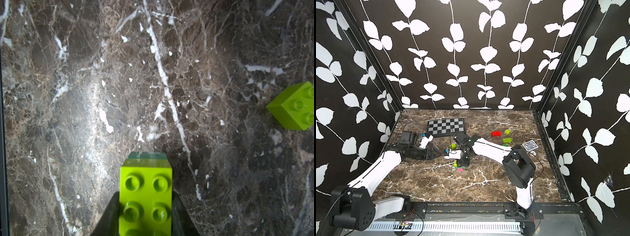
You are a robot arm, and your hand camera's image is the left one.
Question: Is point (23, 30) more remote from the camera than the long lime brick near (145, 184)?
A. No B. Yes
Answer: B

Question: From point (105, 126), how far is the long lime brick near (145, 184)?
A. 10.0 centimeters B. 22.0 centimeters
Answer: A

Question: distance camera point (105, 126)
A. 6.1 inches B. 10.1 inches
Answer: A

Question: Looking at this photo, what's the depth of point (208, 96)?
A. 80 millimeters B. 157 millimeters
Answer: B

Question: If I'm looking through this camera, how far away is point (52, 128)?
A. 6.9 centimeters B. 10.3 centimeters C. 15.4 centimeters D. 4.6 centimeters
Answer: C

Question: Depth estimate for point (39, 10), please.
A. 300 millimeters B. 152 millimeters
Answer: B

